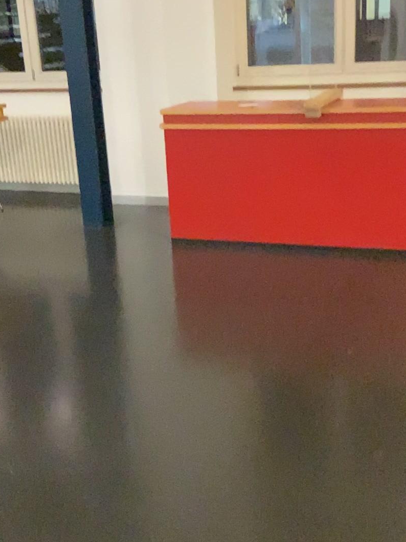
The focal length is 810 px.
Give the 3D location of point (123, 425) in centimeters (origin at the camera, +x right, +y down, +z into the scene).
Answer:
(-30, 58, 305)

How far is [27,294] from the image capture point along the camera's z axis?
452 centimetres

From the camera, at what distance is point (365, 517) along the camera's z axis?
2.41 m

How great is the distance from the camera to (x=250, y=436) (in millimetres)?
2916

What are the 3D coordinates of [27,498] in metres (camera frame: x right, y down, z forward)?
(-0.56, 0.73, 2.61)

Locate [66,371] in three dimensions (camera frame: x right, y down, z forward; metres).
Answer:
(-0.60, 0.44, 3.55)

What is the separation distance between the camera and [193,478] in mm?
2669

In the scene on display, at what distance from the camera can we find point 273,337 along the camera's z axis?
3.80m

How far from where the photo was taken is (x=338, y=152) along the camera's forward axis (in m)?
4.95

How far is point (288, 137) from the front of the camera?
497cm

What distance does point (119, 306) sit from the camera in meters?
4.29

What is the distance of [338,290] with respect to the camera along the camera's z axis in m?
4.36
